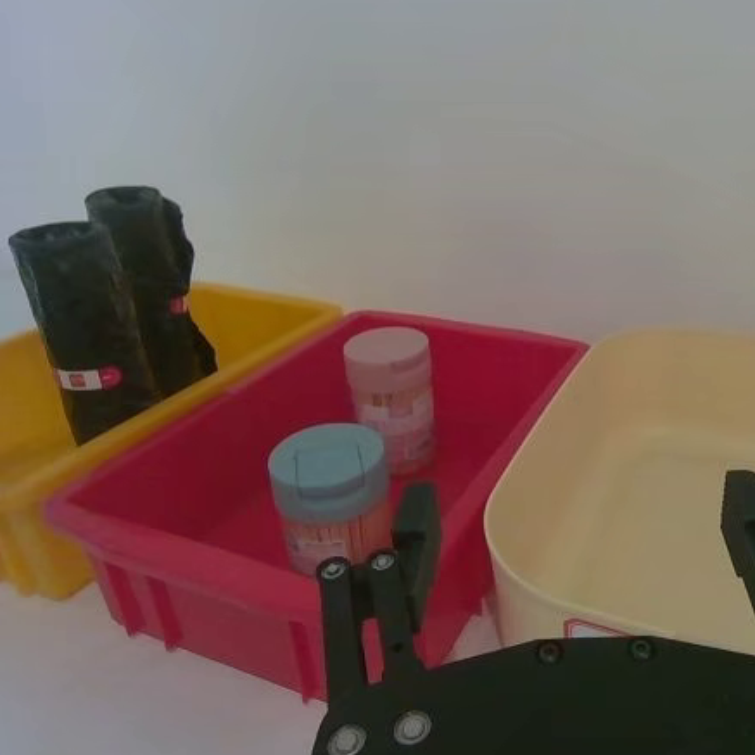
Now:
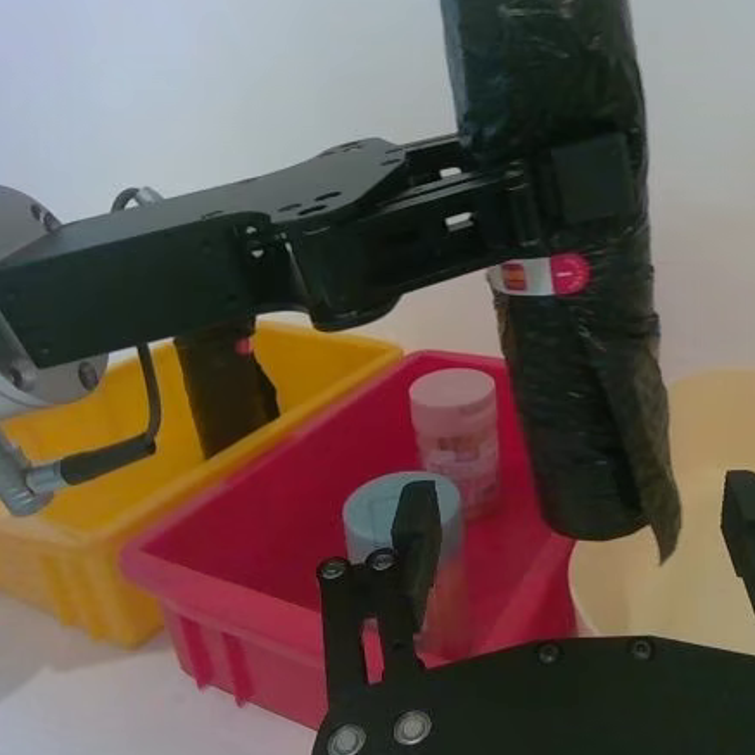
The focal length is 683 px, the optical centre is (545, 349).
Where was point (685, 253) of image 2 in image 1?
[618, 215]
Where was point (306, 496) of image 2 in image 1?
[240, 451]
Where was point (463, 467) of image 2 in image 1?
[397, 423]
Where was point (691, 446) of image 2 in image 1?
[621, 403]
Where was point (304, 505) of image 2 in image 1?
[238, 460]
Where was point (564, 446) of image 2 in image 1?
moved
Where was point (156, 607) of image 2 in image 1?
[86, 559]
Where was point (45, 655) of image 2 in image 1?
out of view
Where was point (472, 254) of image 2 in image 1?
moved
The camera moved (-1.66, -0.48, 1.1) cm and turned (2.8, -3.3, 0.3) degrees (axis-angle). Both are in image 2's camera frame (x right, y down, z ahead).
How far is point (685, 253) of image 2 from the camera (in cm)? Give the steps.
In image 1: (618, 215)
Lens distortion: small
Without the rotation = (618, 215) rotated by (-2.8, 3.3, -0.3) degrees = (657, 248)
Shift in x = 657 − 685 = -28 px
Pixels from centre = 657 − 545 = 112 px
Depth = (focal length × move right − pixels from centre × move ahead) / shift = (683 × (-1.66) − 112 × 1.1) / (-28) = (-1133.78 − 123.2) / (-28) = -1256.98 / (-28) = 44.9 cm
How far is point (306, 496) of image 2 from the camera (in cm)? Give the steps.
In image 1: (240, 451)
Lens distortion: small
Without the rotation = (240, 451) rotated by (-2.8, 3.3, -0.3) degrees = (284, 484)
Shift in x = 284 − 306 = -22 px
Pixels from centre = 284 − 545 = -261 px
Depth = (focal length × move right − pixels from centre × move ahead) / shift = (683 × (-1.66) − (-261) × 1.1) / (-22) = (-1133.78 − (-287.1)) / (-22) = -846.68 / (-22) = 38.5 cm
